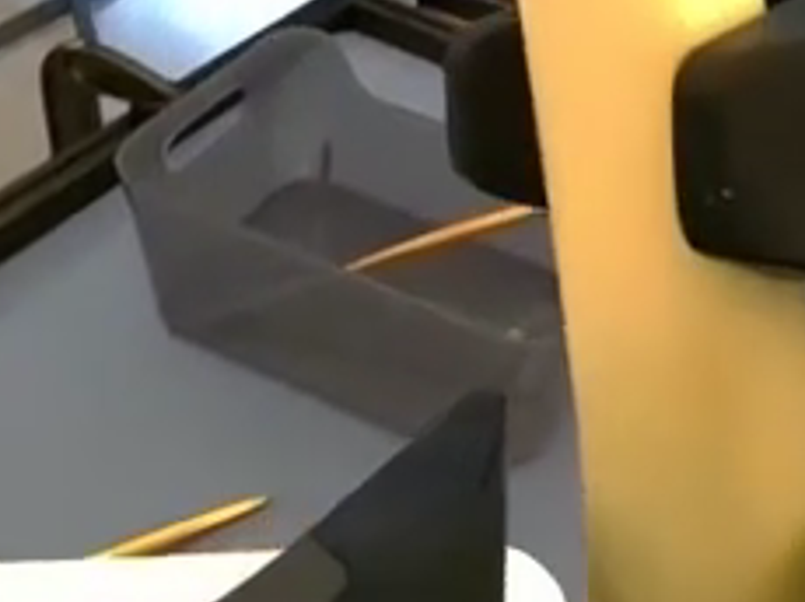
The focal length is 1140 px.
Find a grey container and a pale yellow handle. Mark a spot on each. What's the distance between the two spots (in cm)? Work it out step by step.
Grey container: at (281, 173), depth ≈ 54.9 cm
Pale yellow handle: at (694, 355), depth ≈ 7.8 cm
Offset across the image ≈ 13.1 cm
Depth offset = 54.9 − 7.8 = 47.1 cm
Straight-line distance = √(offset across the image² + depth offset²) = √(13.1² + 47.1²) = 48.9 cm
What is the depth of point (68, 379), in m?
0.450
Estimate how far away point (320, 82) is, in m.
0.540
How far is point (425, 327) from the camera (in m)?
0.399
